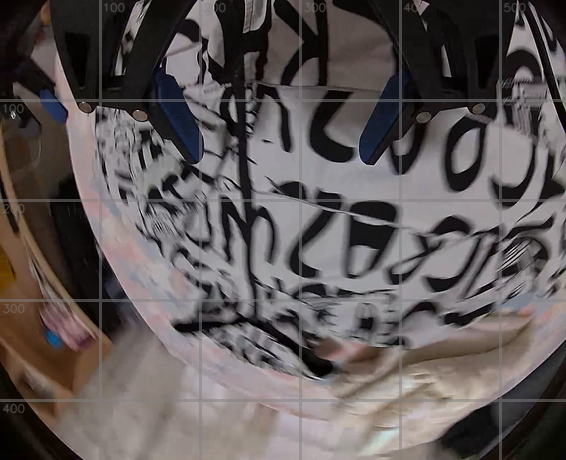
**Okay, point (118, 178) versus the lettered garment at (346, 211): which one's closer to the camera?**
That's the lettered garment at (346, 211).

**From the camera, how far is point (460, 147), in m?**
Close to 0.113m.

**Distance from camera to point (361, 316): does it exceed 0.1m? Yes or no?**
Yes.

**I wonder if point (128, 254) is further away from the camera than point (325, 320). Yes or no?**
Yes.

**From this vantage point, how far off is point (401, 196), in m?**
Around 0.151m.

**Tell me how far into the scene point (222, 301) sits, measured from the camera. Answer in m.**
I'd say 0.322m.

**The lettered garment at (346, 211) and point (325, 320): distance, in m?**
0.156m or so.

